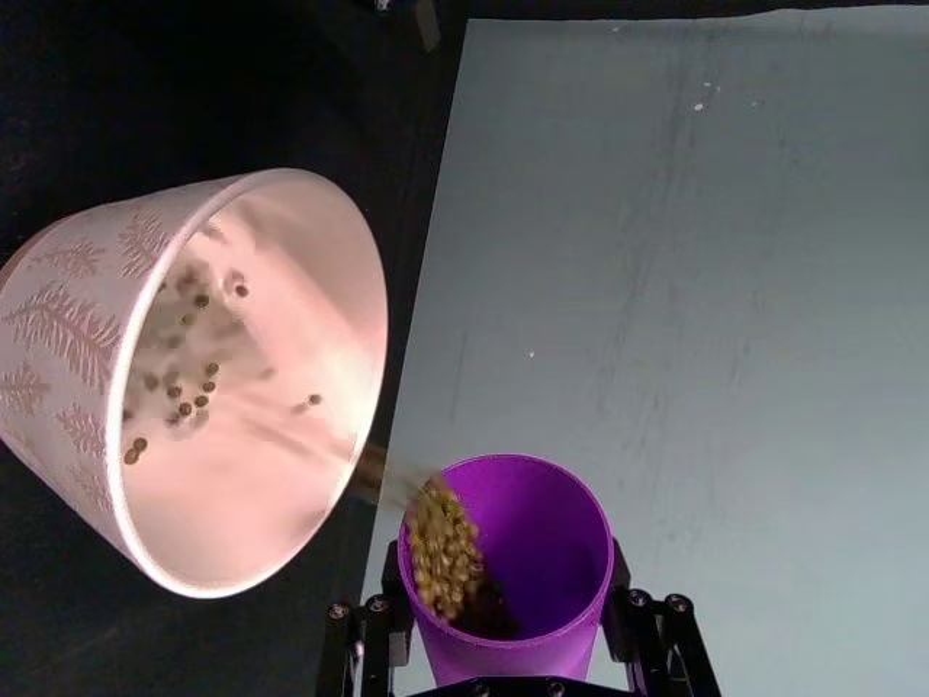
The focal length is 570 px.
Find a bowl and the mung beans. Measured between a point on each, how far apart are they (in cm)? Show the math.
Bowl: pixel (87, 363), depth: about 12.4 cm
Mung beans: pixel (440, 549), depth: about 15.3 cm
Offset in the image plane: about 9.1 cm
Depth offset = 15.3 - 12.4 = 2.9 cm
Straight-line distance = sqrt(offset in the image plane^2 + depth offset^2) = sqrt(9.1^2 + 2.9^2) = 9.6 cm
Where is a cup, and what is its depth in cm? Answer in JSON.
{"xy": [536, 552], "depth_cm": 16.6}
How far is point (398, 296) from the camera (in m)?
0.417
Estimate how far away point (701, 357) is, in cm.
65.8
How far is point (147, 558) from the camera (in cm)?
13.6
